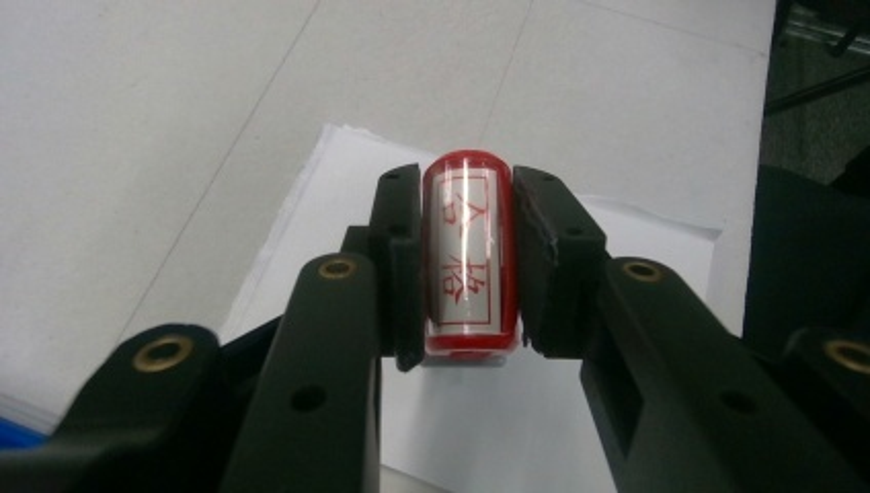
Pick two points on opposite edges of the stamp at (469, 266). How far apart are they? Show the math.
Actual size ≈ 5.0 cm
Endpoints: (469, 150), (469, 360)
Size in the image = 360 - 150 = 210 px
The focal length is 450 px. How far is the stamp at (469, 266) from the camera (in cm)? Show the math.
Depth = focal length * actual size / size in the image = 450 * 5.0 / 210 = 10.7 cm
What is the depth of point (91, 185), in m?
0.17
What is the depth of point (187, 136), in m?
0.18
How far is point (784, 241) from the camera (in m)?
0.27
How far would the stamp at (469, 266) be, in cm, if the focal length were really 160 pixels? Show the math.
Depth = focal length * actual size / size in the image = 160 * 5.0 / 210 = 3.8 cm
